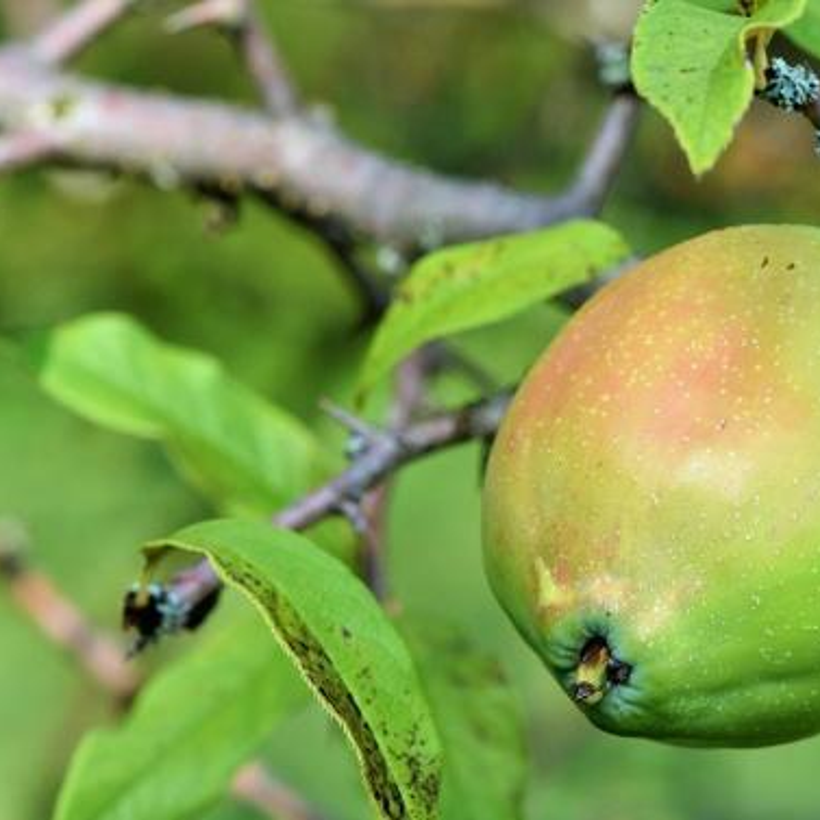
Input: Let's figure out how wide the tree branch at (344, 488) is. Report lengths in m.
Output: Just about 0.005m.
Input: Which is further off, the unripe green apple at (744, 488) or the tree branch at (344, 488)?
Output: It's the tree branch.
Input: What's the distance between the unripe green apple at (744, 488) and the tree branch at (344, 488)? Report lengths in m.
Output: Approximately 0.077m.
